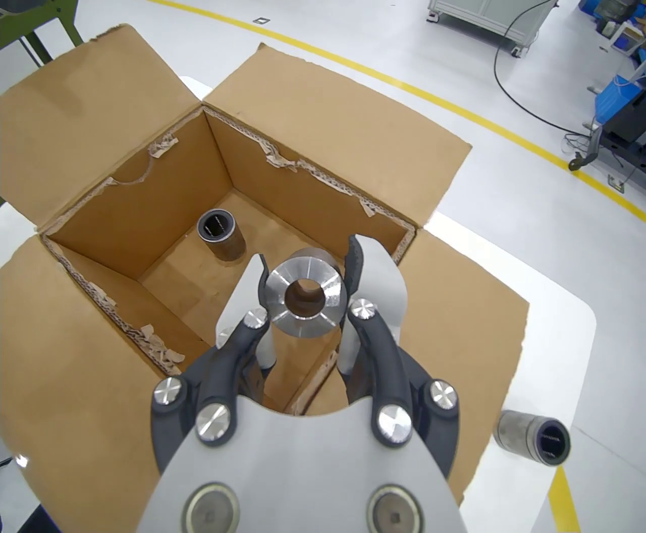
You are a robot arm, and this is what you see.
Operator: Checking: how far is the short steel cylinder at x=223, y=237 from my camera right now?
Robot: Depth: 31.2 centimetres.
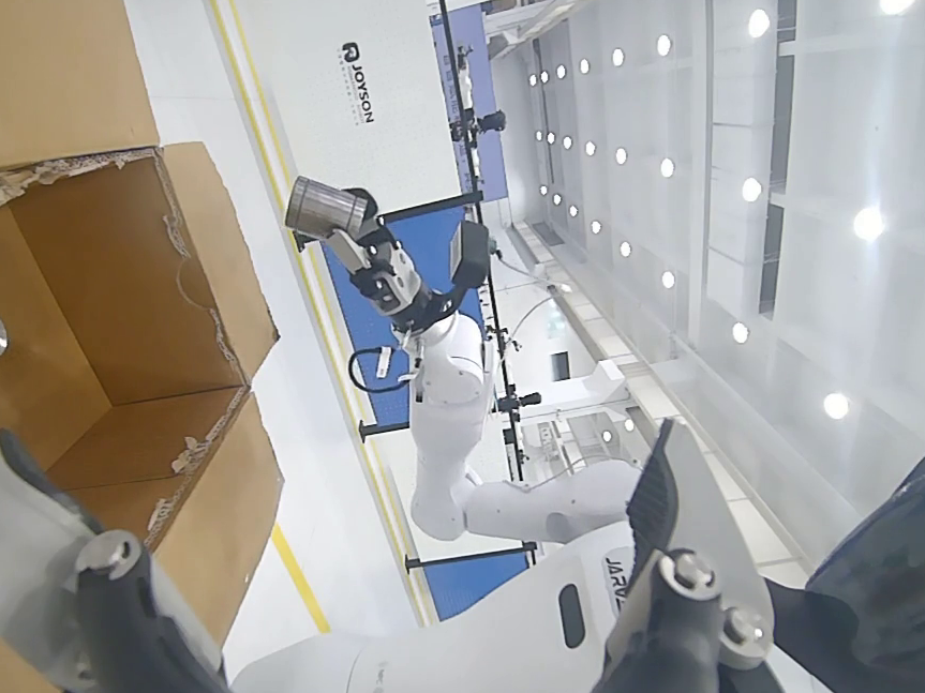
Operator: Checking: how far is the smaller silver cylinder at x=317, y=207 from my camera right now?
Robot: Depth: 49.3 centimetres.
